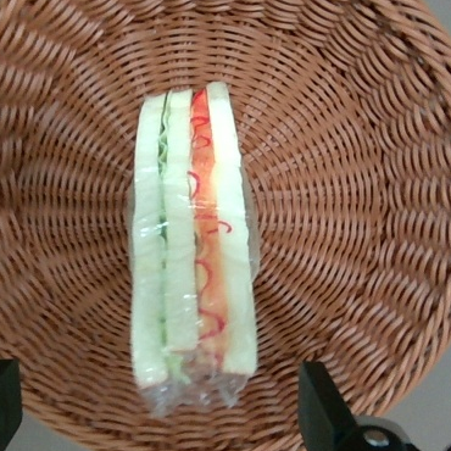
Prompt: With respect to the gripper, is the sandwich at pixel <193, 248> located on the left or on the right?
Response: right

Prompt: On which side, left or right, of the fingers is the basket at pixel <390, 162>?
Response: right

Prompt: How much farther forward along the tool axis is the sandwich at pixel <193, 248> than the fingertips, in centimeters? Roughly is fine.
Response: roughly 4 cm

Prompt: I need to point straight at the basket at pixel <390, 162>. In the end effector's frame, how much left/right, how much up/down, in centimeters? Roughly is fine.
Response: right by 12 cm, up by 6 cm

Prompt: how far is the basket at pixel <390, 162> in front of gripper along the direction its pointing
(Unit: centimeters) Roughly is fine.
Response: roughly 12 cm

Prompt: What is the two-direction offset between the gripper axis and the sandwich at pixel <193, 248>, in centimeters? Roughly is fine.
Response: right by 1 cm, up by 3 cm

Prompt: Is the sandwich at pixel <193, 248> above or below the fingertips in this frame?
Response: above

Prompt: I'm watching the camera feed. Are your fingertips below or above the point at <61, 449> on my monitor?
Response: above

